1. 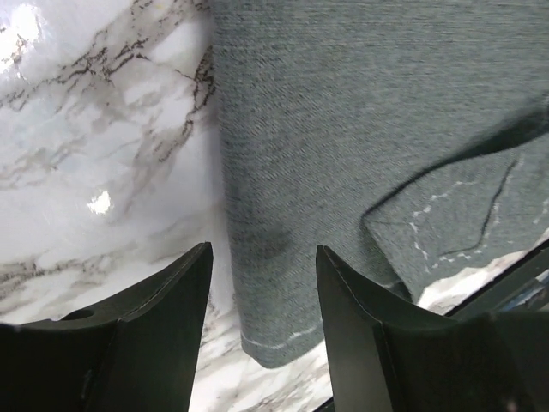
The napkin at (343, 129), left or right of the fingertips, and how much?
37 millimeters right
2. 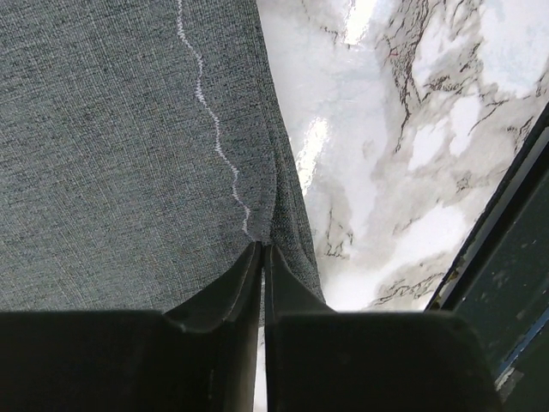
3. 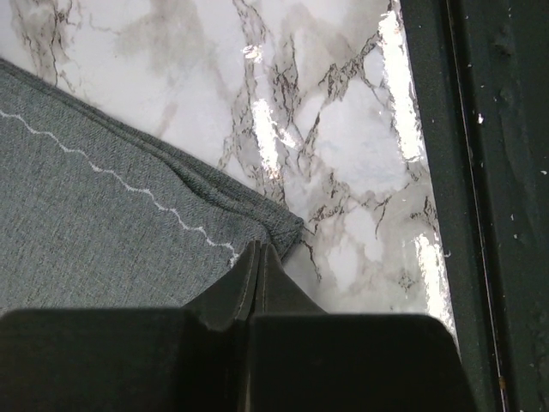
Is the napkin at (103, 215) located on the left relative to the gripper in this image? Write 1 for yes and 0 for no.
1
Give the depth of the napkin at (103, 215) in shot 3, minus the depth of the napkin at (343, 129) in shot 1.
33 millimeters
